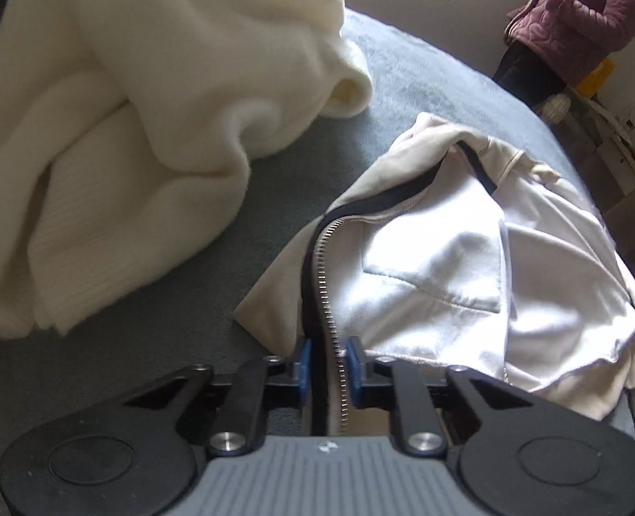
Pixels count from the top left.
How far away does the spot at (169, 436) sit from the point where this was shot? -> around 2.3 inches
Which is the more distant of the spot at (437, 205) and the spot at (585, 219)? -> the spot at (585, 219)
farther from camera: the spot at (108, 283) than the spot at (329, 61)? True or false? -> false
Which has more distance from the camera: the spot at (549, 354) or the spot at (108, 142)? -> the spot at (549, 354)
Distance, the spot at (437, 205) to the spot at (108, 283)? -> around 9.1 inches
How far is it from the spot at (169, 436) over to the spot at (585, 219)? -> around 25.4 inches
How much is the distance from the spot at (108, 142) to the spot at (329, 61)? -> around 7.4 inches
